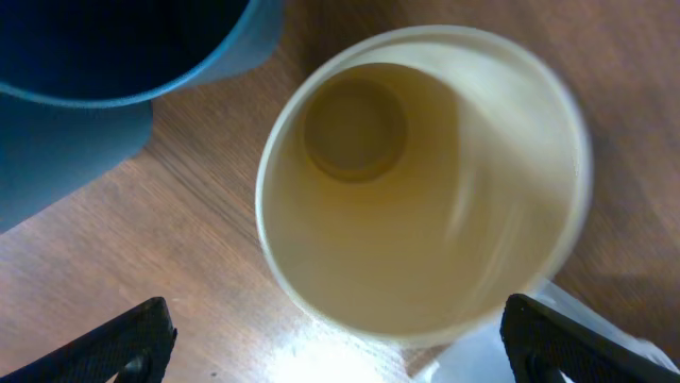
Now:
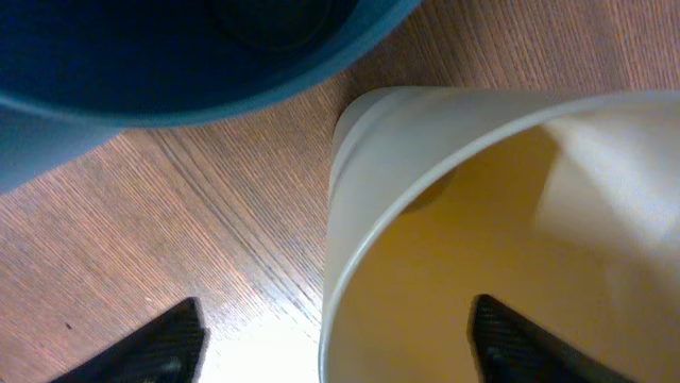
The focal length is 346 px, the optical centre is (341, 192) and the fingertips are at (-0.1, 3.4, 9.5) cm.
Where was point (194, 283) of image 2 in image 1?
[212, 279]
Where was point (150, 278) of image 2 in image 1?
[173, 280]
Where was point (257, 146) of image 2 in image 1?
[242, 149]
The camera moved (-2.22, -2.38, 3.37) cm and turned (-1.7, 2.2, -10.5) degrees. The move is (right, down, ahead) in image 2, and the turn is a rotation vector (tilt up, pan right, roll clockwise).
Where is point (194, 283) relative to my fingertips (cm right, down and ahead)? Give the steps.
Match in image 1: (212, 279)
Lens distortion: small
Without the rotation = (212, 279) rotated by (1.7, -2.2, 10.5) degrees = (185, 243)
Shift in y = 243 − 283 = -40 px
Pixels from centre = 243 − 192 = 51 px
Depth = (focal length × move down − pixels from centre × move ahead) ÷ shift = (346 × (-2.38) − 51 × 3.37) ÷ (-40) = (-823.48 − 171.87) ÷ (-40) = -995.35 ÷ (-40) = 24.9 cm
Right of the camera = (x − centre x) × depth ÷ focal length = (194 − 341) × 24.9 ÷ 346 = -10.6 cm
Down from the camera = (y − centre y) × depth ÷ focal length = (283 − 192) × 24.9 ÷ 346 = 6.5 cm
From the fingertips = (right, down, depth) − fingertips = (-10.6, 6.5, 24.9) − (-0.1, 3.4, 9.5) = (-10.5, 3.1, 15.4) cm
Between the fingers? no
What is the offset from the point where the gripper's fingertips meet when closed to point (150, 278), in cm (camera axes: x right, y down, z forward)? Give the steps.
Match in image 1: (173, 280)
Lens distortion: small
Without the rotation = (173, 280) rotated by (1.7, -2.2, 10.5) degrees = (145, 237)
Shift in y = 237 − 278 = -41 px
Pixels from centre = 237 − 192 = 45 px
Depth = (focal length × move down − pixels from centre × move ahead) ÷ shift = (346 × (-2.38) − 45 × 3.37) ÷ (-41) = (-823.48 − 151.65) ÷ (-41) = -975.13 ÷ (-41) = 23.8 cm
Right of the camera ≈ -13.3 cm
Down from the camera ≈ 5.9 cm
From the fingertips = (right, down, depth) − fingertips = (-13.3, 5.9, 23.8) − (-0.1, 3.4, 9.5) = (-13.2, 2.5, 14.3) cm
Between the fingers? no
